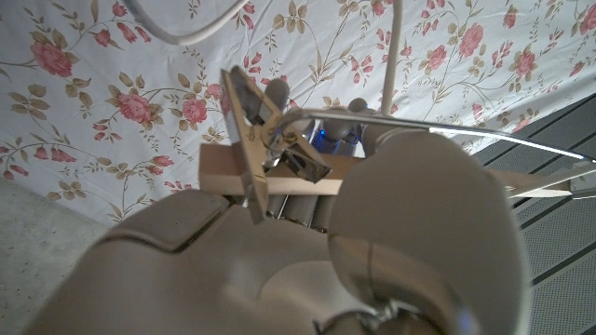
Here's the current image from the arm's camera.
the surface at <81, 176> to the surface at <149, 89> straight line ... 24.7 cm
direct distance the surface at <187, 32>–the surface at <183, 116> ... 14.9 cm
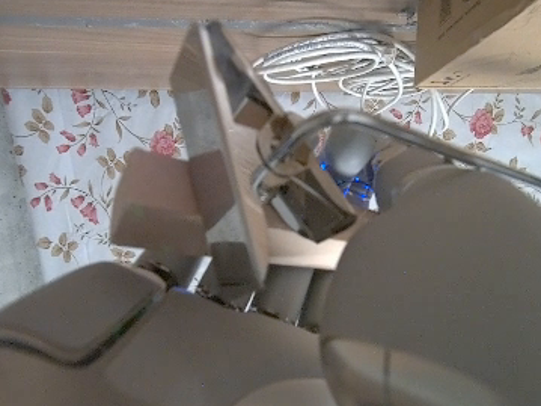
the surface at <490, 154> to the surface at <101, 113> straight line ... 71.8 cm
direct distance the surface at <484, 59>–the surface at <326, 11> ... 14.5 cm
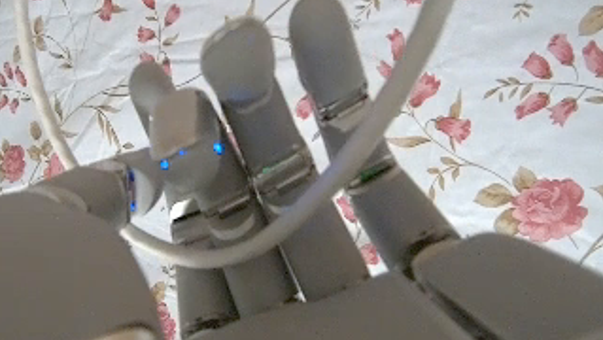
the surface at <571, 112> to the surface at <414, 204> straight line ... 31.3 cm
direct distance the surface at <590, 42>–the surface at <537, 116> ... 5.7 cm
